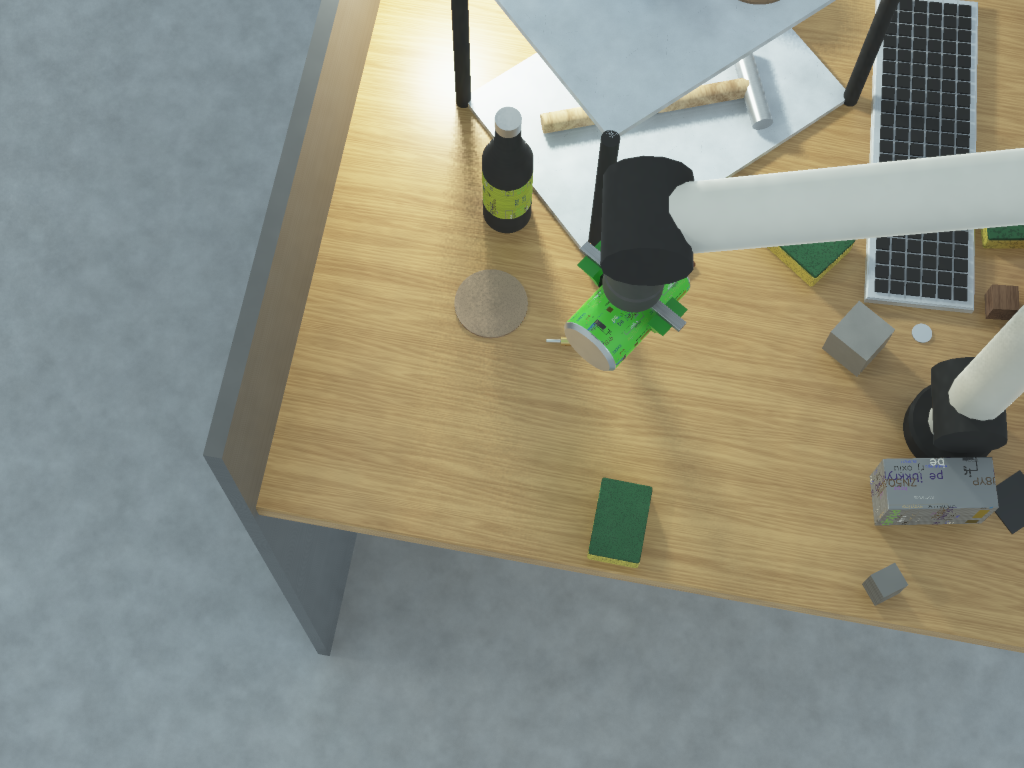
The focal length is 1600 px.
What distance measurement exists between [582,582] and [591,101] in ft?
4.049

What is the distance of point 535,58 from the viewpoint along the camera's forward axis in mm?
2041

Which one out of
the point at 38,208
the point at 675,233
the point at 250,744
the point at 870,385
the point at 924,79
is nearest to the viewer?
the point at 675,233

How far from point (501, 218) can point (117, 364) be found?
1164mm

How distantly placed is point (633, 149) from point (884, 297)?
35.8 cm

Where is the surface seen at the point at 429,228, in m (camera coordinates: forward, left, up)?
(1.969, 0.101, 0.191)

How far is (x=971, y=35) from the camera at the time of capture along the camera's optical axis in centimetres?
205.3

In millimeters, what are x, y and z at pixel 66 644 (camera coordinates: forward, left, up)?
(2682, 746, -436)

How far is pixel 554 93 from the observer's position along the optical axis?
6.640ft

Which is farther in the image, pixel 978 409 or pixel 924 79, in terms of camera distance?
pixel 924 79

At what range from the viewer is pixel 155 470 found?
278.6 cm

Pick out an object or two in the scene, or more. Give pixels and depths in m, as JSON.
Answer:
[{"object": "bottle", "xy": [507, 175], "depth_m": 1.830}, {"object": "block", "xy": [884, 584], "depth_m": 1.776}]

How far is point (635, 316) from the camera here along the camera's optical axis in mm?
1547

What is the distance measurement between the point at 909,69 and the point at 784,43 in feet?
0.528

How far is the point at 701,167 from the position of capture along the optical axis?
199.0 centimetres

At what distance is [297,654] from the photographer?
267.9 centimetres

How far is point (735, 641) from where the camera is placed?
2.693 meters

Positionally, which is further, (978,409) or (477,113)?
(477,113)
